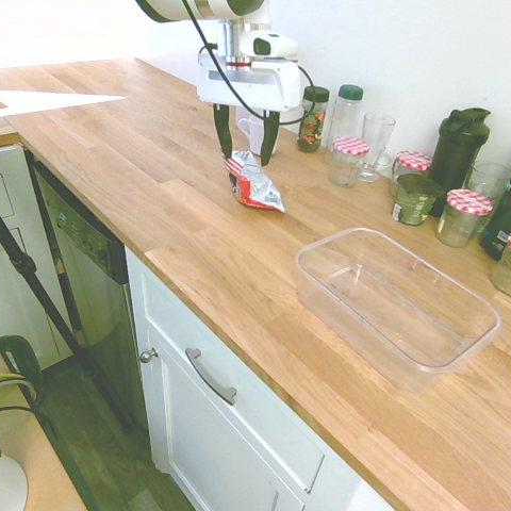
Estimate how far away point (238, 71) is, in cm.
68.4
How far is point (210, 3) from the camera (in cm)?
55.0
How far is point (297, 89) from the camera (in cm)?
66.0
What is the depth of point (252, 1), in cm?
56.2
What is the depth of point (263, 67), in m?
0.649
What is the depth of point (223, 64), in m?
0.694
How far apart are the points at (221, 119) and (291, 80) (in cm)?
16.2
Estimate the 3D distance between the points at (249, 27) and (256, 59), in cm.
4.5
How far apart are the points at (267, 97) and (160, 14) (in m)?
0.193
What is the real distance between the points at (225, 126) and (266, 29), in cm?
17.5
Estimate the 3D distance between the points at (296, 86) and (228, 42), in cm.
12.4
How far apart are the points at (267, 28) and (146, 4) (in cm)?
18.2
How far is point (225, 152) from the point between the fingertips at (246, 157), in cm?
4.3
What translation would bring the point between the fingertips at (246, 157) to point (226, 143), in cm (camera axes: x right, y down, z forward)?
-3.7, -2.7, 0.4
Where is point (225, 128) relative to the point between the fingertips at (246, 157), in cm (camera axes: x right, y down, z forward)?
-3.8, -5.0, -0.9
